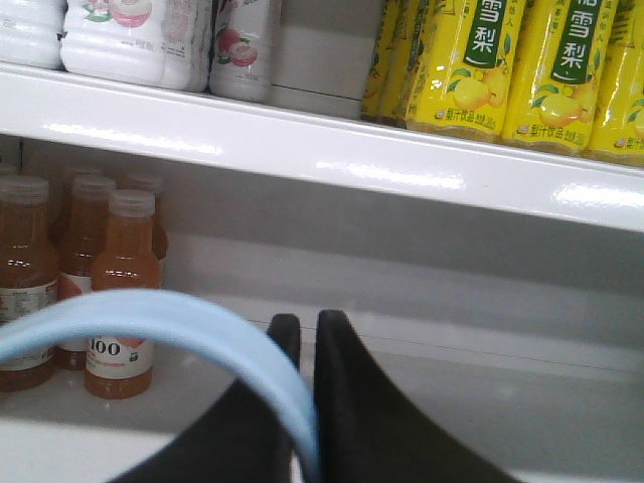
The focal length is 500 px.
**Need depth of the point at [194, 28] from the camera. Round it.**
about 15 inches

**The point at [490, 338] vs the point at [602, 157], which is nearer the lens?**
the point at [602, 157]

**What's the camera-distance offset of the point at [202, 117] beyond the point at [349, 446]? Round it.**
about 7 inches

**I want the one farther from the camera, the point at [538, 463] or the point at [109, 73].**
the point at [538, 463]

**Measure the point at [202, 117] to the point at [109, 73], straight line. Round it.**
about 4 inches

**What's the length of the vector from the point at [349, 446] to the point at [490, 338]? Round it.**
about 26 inches

